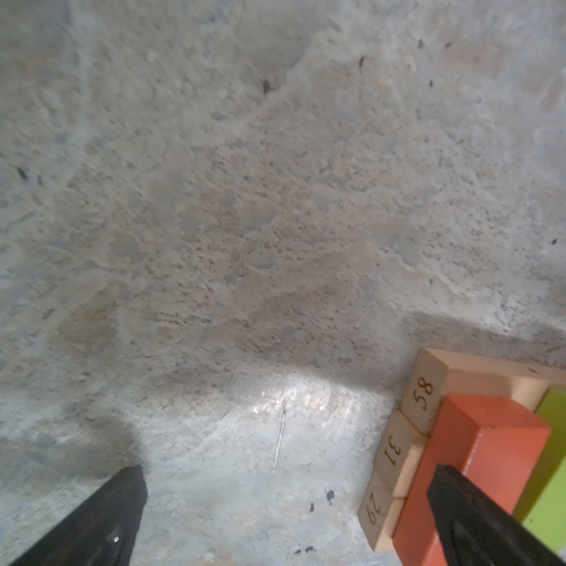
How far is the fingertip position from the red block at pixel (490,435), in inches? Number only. 2.4
